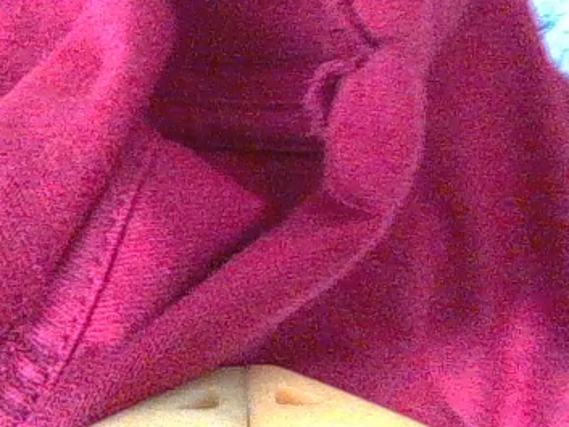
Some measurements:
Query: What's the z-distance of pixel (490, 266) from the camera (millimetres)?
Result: Around 136 mm.
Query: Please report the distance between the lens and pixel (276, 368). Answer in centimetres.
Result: Around 9.1 cm.
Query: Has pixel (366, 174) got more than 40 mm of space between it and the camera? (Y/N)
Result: Y.
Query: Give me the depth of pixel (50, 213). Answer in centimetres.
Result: Around 9.7 cm.
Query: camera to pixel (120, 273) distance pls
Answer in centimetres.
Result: Around 10.0 cm.
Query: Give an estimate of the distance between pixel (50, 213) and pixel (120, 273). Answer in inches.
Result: Around 0.6 in.
